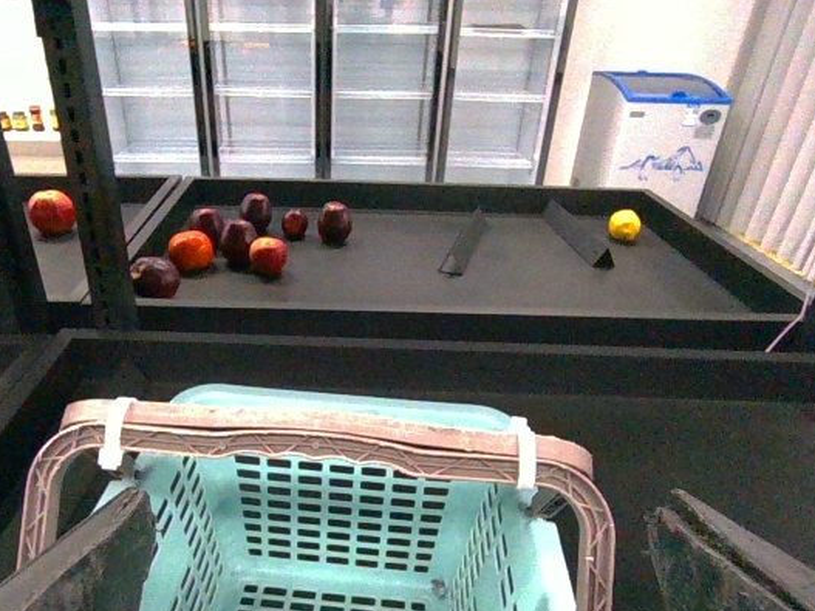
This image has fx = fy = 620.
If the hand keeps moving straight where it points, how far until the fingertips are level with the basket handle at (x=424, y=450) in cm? 16.5
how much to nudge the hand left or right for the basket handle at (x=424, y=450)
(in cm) 3.1 to the right
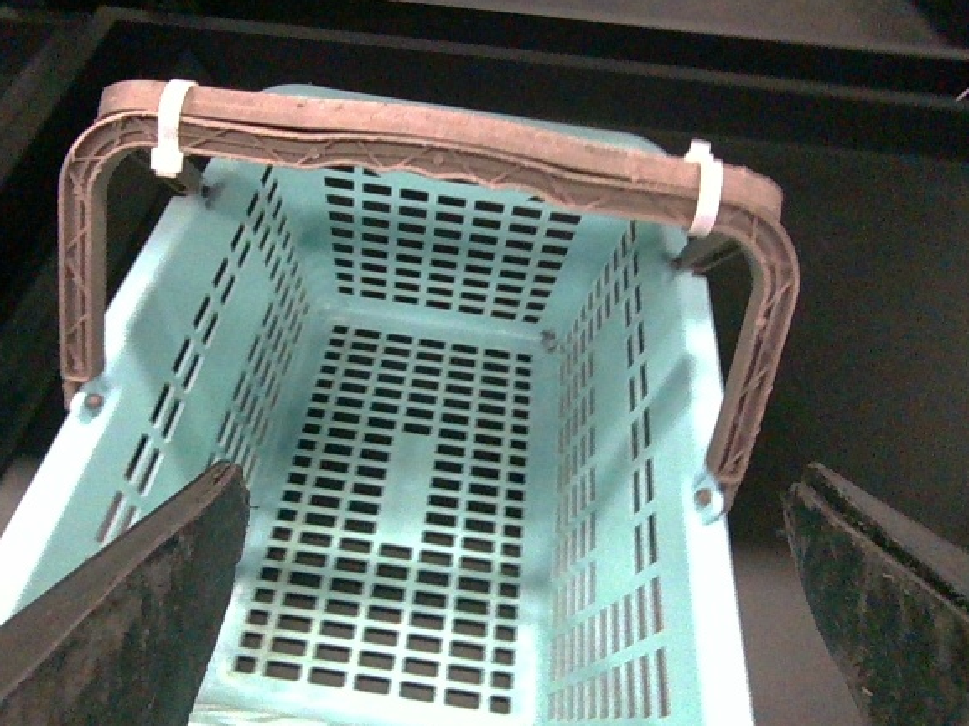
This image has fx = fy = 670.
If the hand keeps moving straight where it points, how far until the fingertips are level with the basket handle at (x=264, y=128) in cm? 15.2
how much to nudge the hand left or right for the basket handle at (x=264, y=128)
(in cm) 7.2 to the left
